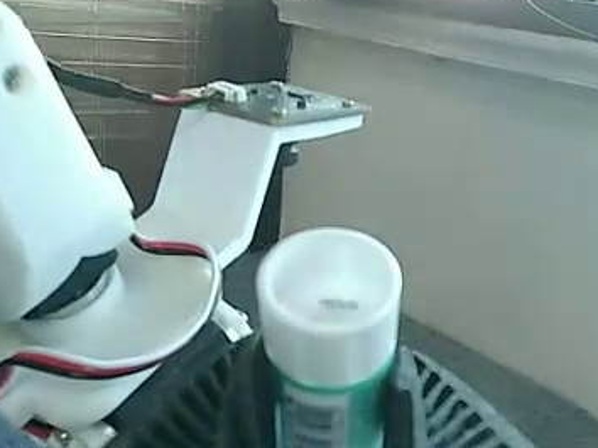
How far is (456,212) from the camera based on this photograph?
60.3cm

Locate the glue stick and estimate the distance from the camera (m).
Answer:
[330, 387], 0.112 m

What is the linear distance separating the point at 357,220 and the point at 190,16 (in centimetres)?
23.5

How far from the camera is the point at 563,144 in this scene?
510mm

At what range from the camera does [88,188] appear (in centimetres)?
15.7

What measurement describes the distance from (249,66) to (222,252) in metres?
0.556

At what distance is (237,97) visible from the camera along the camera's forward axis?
0.211 m

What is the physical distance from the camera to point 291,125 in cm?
20.1

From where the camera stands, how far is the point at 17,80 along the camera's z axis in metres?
0.147

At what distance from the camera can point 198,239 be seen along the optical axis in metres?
0.200

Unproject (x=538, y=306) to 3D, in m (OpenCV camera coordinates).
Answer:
(0.180, 0.062, 0.561)

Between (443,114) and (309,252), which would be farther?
(443,114)

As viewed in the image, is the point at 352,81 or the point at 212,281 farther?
the point at 352,81

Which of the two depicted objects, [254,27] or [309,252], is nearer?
[309,252]

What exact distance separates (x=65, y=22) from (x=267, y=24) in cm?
18.3

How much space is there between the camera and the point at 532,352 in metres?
0.573

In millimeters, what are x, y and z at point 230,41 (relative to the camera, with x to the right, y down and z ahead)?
(-63, -169, 713)

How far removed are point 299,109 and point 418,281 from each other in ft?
1.534
